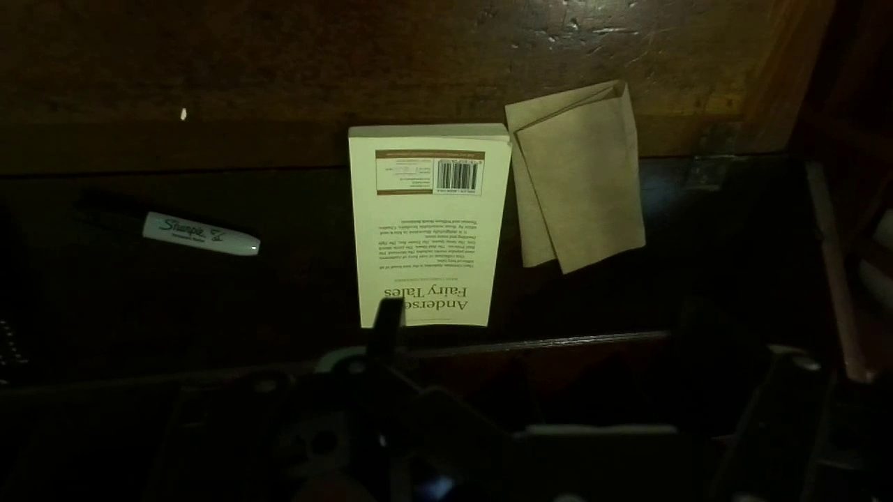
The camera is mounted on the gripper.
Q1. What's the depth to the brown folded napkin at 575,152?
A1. 0.447 m

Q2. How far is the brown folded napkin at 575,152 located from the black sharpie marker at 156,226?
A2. 0.355 m

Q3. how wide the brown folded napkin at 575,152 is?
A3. 0.114 m

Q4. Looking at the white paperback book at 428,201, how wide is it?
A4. 0.125 m

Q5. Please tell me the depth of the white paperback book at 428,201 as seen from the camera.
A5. 0.425 m

